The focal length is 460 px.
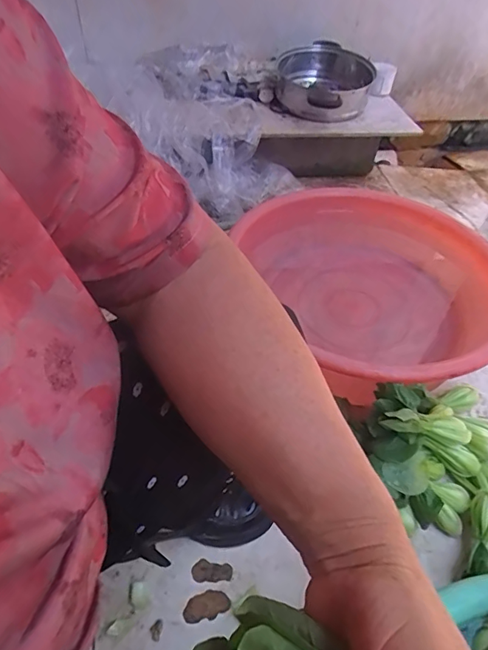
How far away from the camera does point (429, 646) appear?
0.181 metres

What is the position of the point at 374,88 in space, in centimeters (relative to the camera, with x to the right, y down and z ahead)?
(39.6, -72.1, 140.4)

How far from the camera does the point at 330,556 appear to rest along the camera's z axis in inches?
9.04

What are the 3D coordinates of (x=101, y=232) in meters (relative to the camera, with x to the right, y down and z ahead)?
(-0.074, -0.048, 0.240)

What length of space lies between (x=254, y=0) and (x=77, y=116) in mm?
1346

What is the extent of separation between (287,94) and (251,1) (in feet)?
0.937

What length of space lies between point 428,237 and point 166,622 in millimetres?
908

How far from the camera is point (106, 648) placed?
0.570 m

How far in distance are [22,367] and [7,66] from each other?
129mm

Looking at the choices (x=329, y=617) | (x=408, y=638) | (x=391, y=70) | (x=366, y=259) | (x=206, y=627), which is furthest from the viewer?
(x=391, y=70)

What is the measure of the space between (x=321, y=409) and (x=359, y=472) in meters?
0.039

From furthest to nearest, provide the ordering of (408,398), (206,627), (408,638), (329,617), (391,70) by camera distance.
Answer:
(391,70)
(408,398)
(206,627)
(329,617)
(408,638)

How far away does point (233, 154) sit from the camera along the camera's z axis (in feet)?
3.890

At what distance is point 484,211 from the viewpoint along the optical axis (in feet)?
4.672

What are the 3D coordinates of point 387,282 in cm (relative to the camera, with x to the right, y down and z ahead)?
(31.2, -9.3, 100.2)

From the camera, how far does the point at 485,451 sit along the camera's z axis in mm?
716

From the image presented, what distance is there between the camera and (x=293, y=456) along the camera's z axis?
246 mm

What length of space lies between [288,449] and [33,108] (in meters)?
0.204

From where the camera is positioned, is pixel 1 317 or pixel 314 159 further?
pixel 314 159

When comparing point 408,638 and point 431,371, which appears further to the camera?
point 431,371

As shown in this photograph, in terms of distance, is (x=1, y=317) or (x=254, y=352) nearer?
(x=1, y=317)

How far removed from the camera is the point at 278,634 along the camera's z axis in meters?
0.209

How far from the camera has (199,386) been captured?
0.266 metres
